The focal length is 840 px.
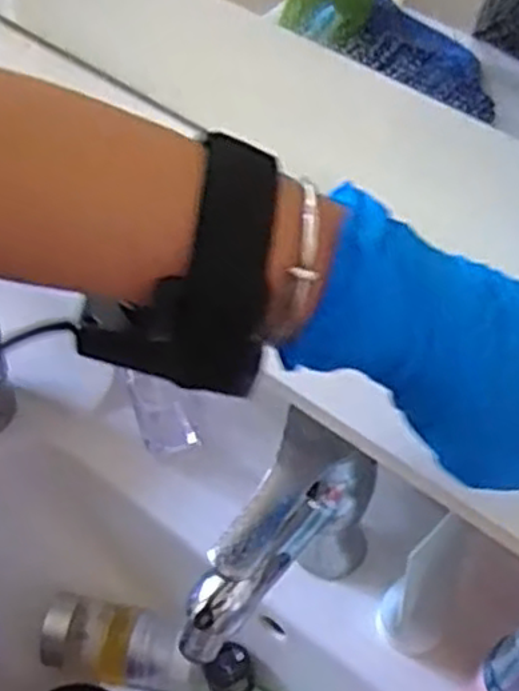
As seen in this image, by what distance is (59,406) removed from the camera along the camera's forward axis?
0.622 m

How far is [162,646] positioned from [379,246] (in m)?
0.425

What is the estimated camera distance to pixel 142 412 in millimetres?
607

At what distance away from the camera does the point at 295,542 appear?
0.459 meters

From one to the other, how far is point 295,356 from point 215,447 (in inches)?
13.32

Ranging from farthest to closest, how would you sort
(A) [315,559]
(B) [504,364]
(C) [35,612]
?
(C) [35,612] → (A) [315,559] → (B) [504,364]

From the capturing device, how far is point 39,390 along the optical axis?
0.617 meters

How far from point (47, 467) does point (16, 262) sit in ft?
1.277

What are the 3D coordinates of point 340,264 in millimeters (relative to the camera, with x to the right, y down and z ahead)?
(24, -22, 260)

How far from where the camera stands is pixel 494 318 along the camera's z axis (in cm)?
28.4

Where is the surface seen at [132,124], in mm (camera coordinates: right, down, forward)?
(-38, -64, 266)

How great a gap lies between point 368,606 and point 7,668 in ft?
0.896

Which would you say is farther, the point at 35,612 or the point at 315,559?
the point at 35,612

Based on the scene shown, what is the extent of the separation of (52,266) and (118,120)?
47 millimetres

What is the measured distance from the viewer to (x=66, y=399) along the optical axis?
62.1 centimetres

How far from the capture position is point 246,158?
0.894 feet

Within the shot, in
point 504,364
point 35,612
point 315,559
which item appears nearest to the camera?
point 504,364

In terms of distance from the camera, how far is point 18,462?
2.028 ft

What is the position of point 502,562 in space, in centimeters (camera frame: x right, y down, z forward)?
(14.5, 13.1, 49.4)

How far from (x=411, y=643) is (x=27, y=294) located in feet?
1.177

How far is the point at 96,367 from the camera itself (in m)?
0.616

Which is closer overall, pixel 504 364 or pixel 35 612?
pixel 504 364
